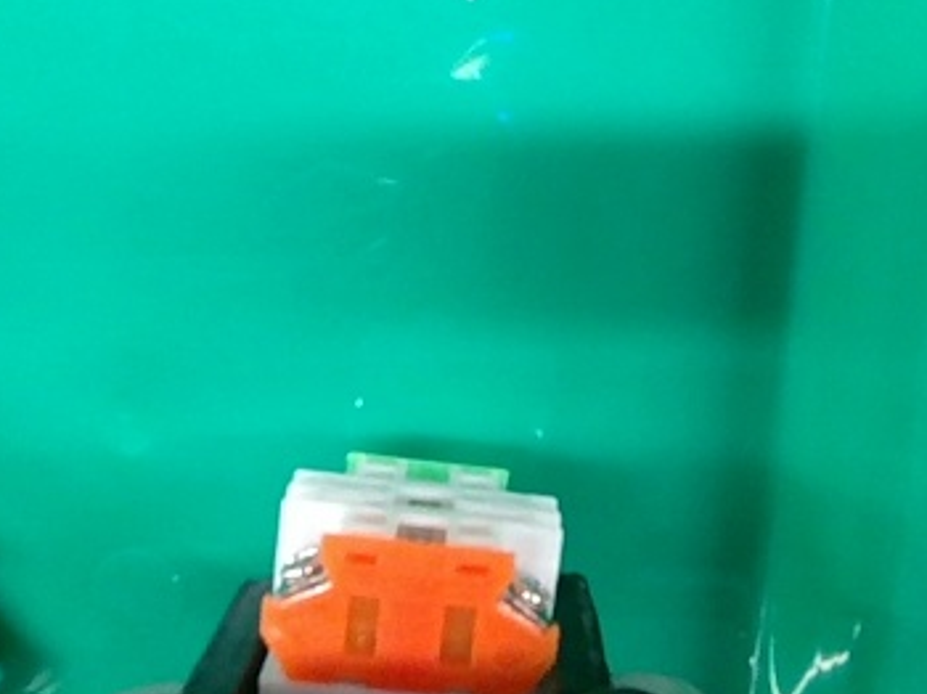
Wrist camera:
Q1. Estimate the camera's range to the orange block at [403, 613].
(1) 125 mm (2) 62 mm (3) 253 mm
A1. 1

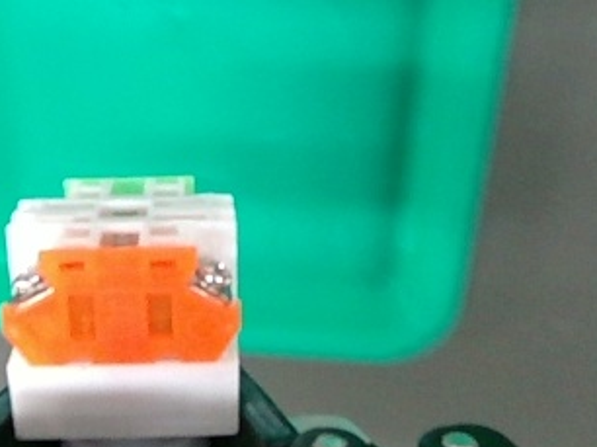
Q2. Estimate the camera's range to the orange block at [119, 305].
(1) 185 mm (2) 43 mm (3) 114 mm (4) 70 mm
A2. 3

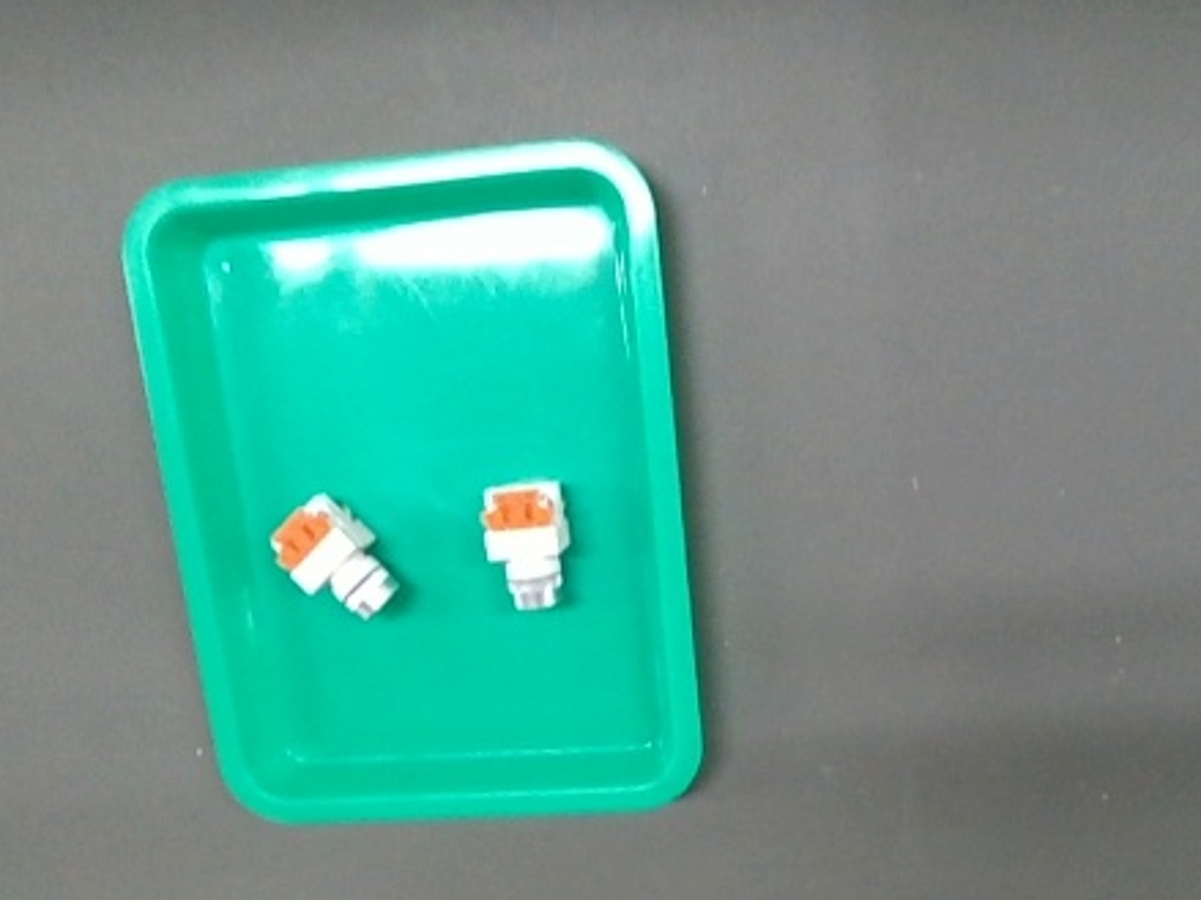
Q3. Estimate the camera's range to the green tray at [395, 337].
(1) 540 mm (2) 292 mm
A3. 1

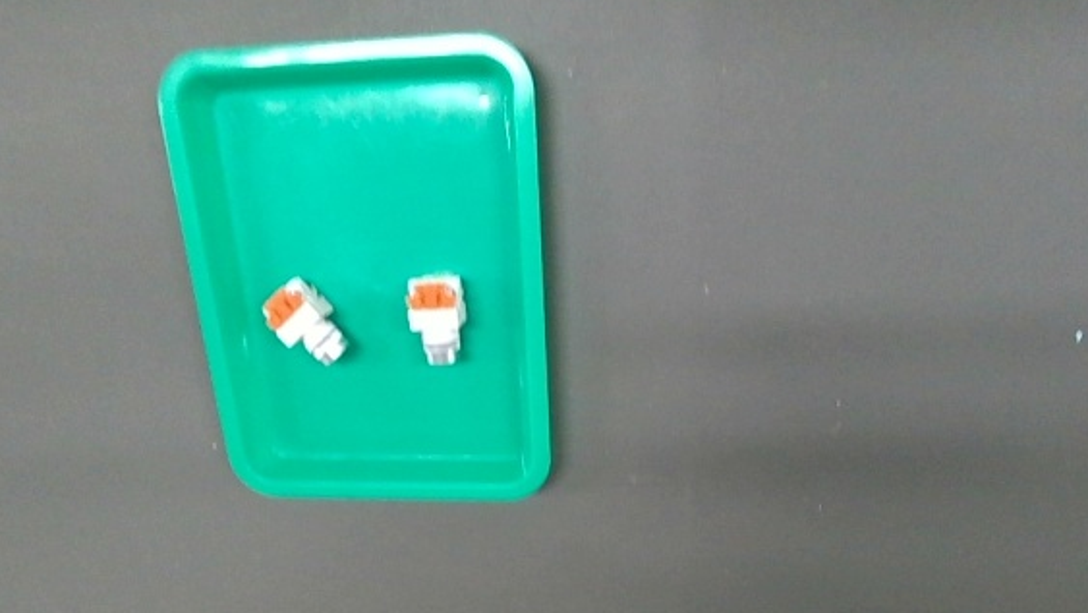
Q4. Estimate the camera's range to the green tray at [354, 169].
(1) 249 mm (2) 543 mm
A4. 2

